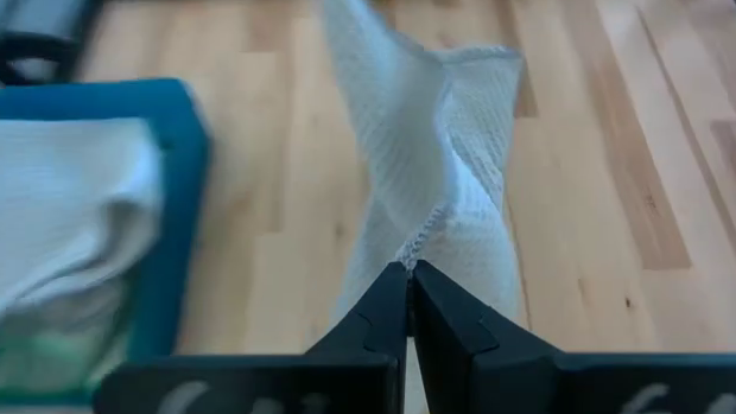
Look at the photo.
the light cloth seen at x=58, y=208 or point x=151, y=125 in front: The light cloth seen at x=58, y=208.
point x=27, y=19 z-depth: 428 mm.
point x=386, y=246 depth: 319 mm.
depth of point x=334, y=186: 346 mm.
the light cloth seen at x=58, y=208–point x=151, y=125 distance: 103 mm.
